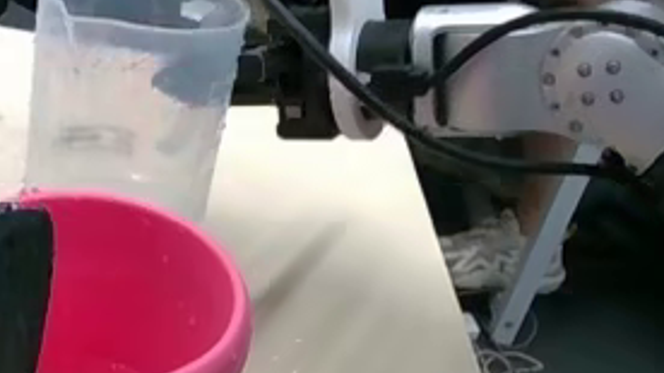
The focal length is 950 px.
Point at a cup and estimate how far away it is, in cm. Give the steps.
Pixel: (140, 44)
Opposite edges: (35, 69), (227, 103)
Size in the image = √((227 - 35)² + (103 - 69)²) = 195 px
Real size ≈ 8.3 cm
Depth = focal length · real size / size in the image = 950 · 8.3 / 195 = 40.4 cm
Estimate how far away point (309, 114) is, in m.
0.443
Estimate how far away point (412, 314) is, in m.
0.497
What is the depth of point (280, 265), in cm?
51.1
